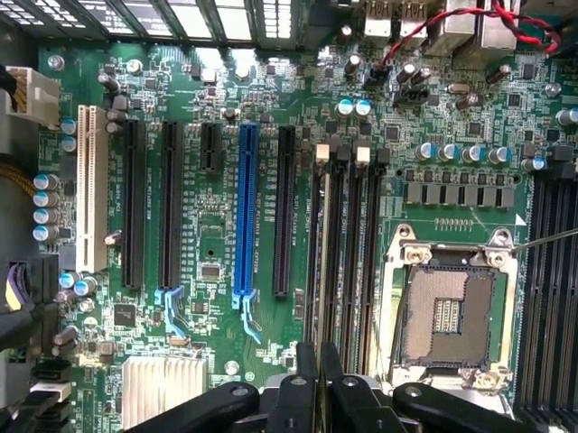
Input: Give me the direct distance from the ram at <322, 271> to the surface at <65, 262>. [cm] Roughly is fine. Answer in JSON.
Output: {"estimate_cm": 14}
Input: depth of the surface at <223, 210>
[cm] Roughly is fine. Answer in JSON.
Output: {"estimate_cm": 20}
Input: depth of the CPU socket at <449, 311>
[cm] Roughly is fine. Answer in JSON.
Output: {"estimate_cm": 20}
Input: Let me know the depth of the ram at <322, 271>. [cm] Roughly is fine. Answer in JSON.
Output: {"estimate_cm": 20}
Input: What's the distance from my viewpoint to the surface at <65, 262> (cm)? Roughly is fine. Answer in JSON.
Output: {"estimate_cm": 20}
Input: How far off is the surface at <177, 14> from whoever took this picture (cm)? Roughly is fine. Answer in JSON.
Output: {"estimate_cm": 16}
